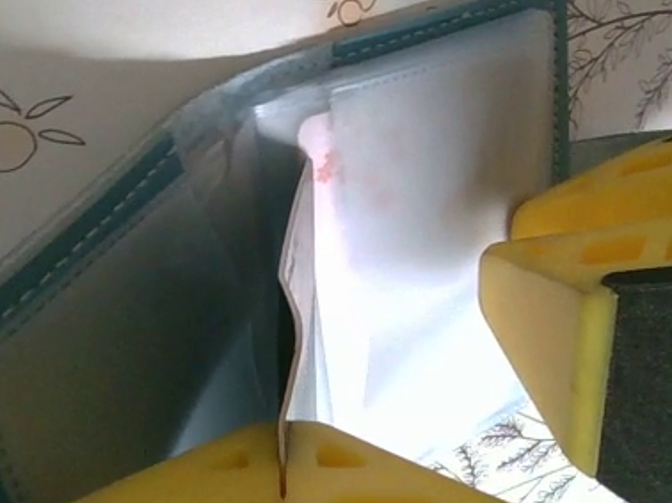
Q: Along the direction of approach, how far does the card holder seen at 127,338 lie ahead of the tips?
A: About 18 mm.
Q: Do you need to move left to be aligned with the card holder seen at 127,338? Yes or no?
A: yes
